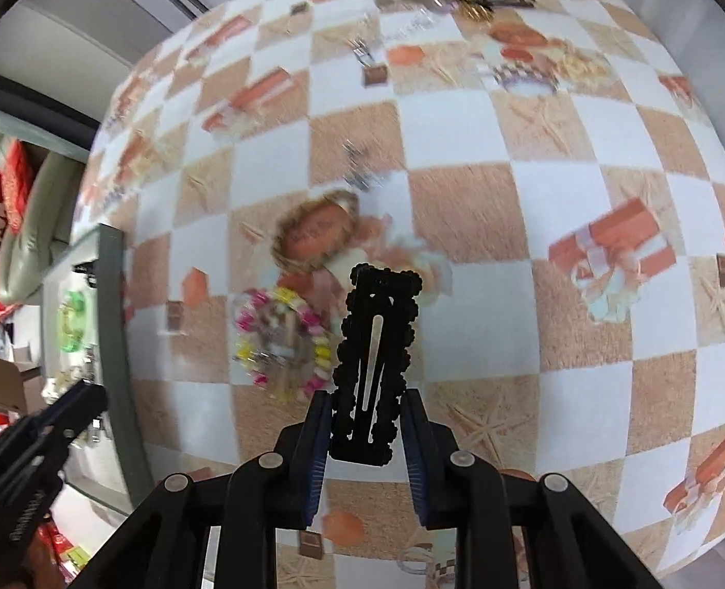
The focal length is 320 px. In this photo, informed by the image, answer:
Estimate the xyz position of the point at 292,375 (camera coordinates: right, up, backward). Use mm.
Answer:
(-44, -51, -193)

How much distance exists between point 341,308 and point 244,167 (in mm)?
142

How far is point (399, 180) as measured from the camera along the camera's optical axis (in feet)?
0.63

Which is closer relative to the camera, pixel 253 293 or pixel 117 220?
pixel 253 293

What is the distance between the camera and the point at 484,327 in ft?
0.55

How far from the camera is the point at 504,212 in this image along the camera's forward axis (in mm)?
173

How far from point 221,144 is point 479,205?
0.22 m

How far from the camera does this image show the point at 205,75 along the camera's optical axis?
0.27 m

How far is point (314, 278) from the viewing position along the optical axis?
7.82 inches

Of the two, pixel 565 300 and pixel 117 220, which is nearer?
pixel 565 300

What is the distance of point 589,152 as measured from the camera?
0.525ft

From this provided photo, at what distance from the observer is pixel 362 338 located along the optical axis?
0.387 feet

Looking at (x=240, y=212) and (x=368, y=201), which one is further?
(x=240, y=212)

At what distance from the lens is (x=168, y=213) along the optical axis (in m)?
0.25

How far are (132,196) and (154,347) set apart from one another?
17.7 cm

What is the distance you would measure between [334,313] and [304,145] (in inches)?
5.01

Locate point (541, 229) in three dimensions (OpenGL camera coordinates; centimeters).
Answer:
(10.6, 4.1, -16.6)
